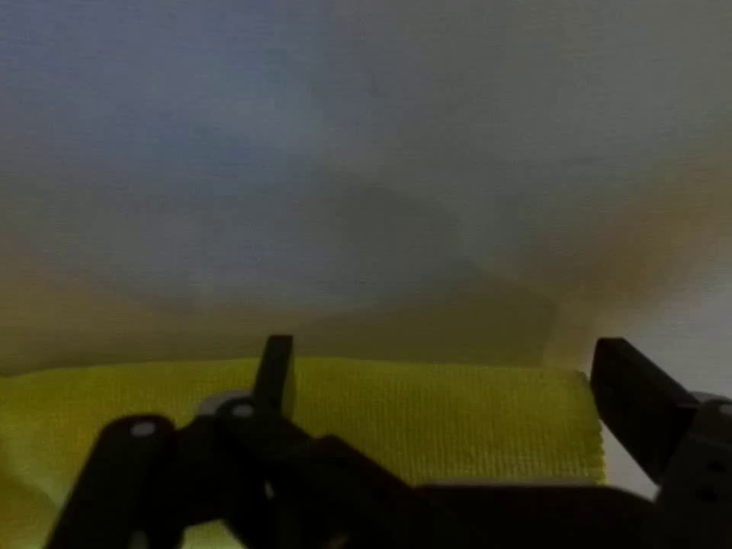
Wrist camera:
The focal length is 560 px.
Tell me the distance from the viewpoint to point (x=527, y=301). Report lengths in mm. 170 millimeters.
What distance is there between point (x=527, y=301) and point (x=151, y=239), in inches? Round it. 5 inches.
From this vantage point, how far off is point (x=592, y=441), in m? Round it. 0.15 meters.
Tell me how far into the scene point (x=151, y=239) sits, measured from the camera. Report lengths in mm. 174 millimeters.
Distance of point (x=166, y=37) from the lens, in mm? 150 millimeters.
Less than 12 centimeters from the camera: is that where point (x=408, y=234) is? No.
